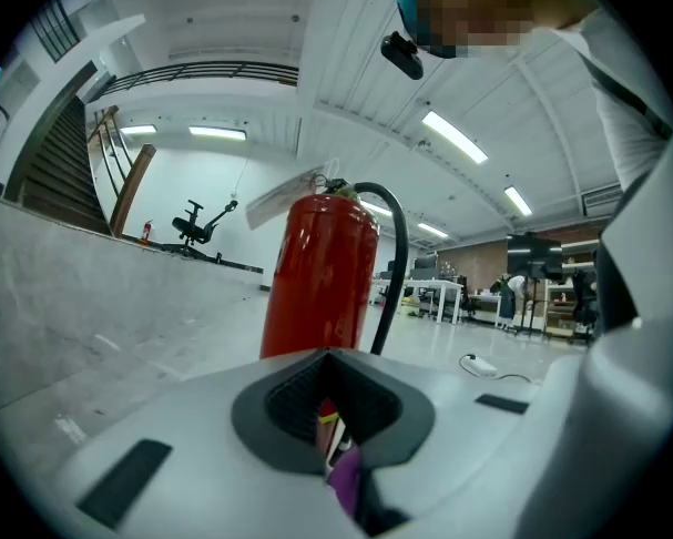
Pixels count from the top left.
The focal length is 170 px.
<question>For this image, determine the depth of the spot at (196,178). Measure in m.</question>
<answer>Close to 2.34 m.</answer>
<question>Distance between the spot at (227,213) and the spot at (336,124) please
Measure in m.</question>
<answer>About 2.39 m apart.</answer>
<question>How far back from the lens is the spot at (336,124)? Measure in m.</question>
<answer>Roughly 2.22 m from the viewpoint.</answer>
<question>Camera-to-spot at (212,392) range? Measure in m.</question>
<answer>Around 0.06 m.</answer>
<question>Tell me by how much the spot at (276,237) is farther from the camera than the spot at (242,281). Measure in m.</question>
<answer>Close to 1.38 m.</answer>
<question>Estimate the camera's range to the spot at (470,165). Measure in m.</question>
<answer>2.31 m.</answer>
